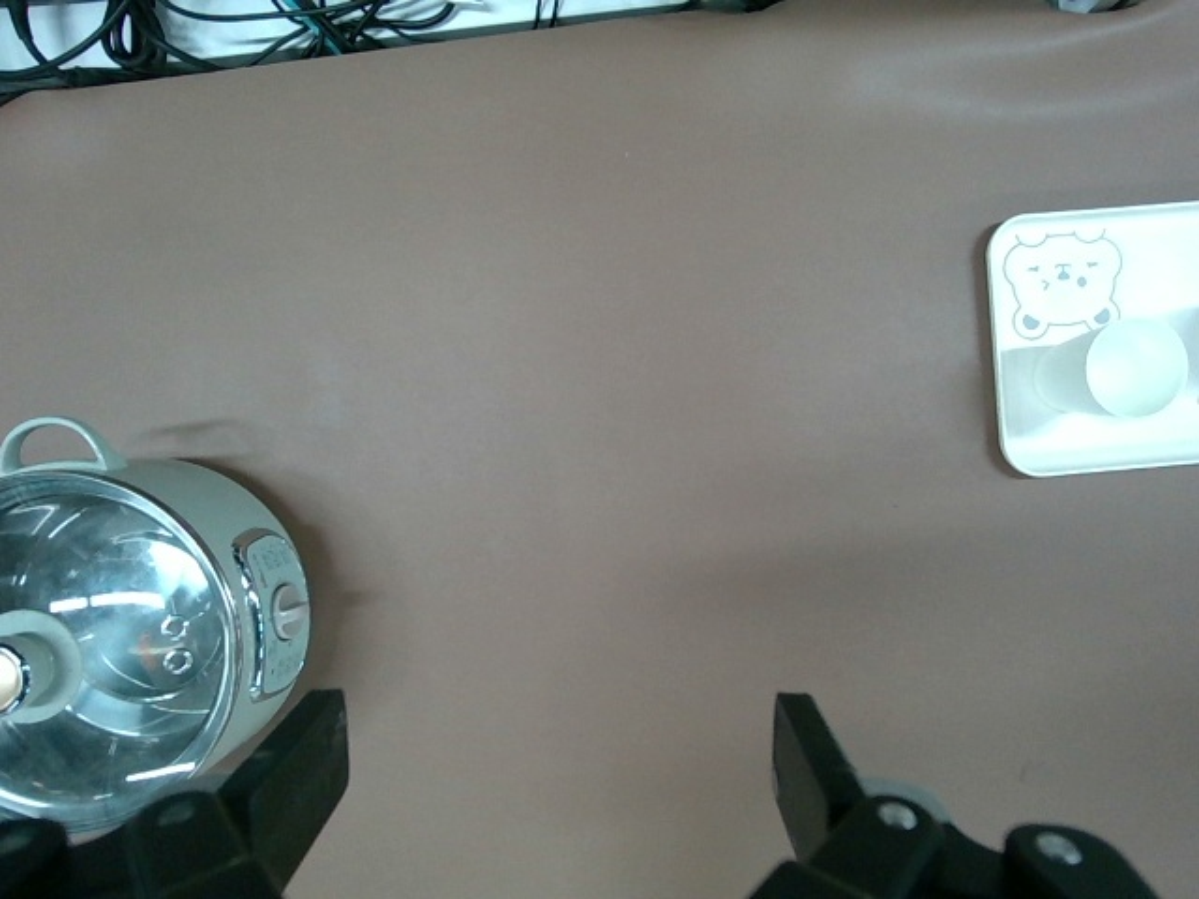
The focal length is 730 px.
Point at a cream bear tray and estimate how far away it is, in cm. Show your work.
Pixel: (1096, 285)
Endpoints: (1091, 211), (1108, 469)
Apparent size = √((1108 − 1091)² + (469 − 211)²) = 259 px
True size ≈ 22.1 cm
Distance = focal length × true size / apparent size = 730 × 22.1 / 259 = 62.3 cm
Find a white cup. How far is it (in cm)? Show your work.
Pixel: (1126, 369)
Endpoints: (1111, 324), (1111, 414)
Apparent size = 414 − 324 = 90 px
True size ≈ 6.8 cm
Distance = focal length × true size / apparent size = 730 × 6.8 / 90 = 55.2 cm
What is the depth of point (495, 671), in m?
0.614
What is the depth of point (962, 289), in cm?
61.7
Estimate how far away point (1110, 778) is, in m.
0.623
